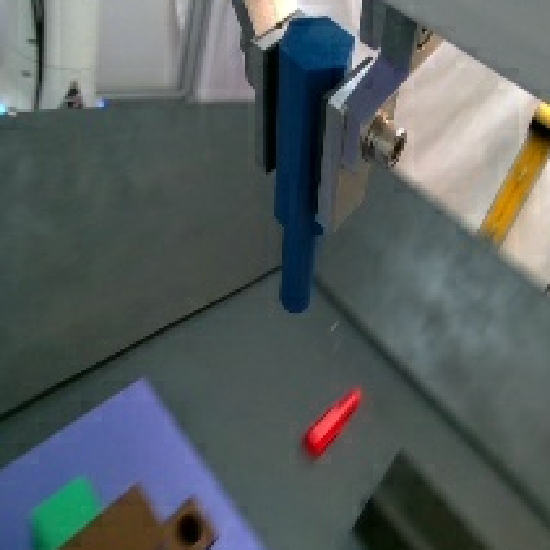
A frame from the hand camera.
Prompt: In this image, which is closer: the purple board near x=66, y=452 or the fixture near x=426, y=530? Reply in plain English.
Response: In the comparison between the purple board near x=66, y=452 and the fixture near x=426, y=530, the closer to the camera is the purple board.

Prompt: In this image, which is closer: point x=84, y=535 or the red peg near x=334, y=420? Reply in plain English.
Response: In the comparison between point x=84, y=535 and the red peg near x=334, y=420, the closer to the camera is point x=84, y=535.

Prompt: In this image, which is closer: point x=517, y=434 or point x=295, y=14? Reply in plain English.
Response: In the comparison between point x=517, y=434 and point x=295, y=14, the closer to the camera is point x=295, y=14.

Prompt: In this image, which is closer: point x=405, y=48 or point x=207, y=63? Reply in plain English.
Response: In the comparison between point x=405, y=48 and point x=207, y=63, the closer to the camera is point x=405, y=48.

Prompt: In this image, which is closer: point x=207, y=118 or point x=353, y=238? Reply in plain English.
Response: In the comparison between point x=207, y=118 and point x=353, y=238, the closer to the camera is point x=207, y=118.

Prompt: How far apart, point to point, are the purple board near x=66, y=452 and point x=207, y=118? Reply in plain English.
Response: A straight line from the purple board near x=66, y=452 to point x=207, y=118 would be 37.1 cm long.

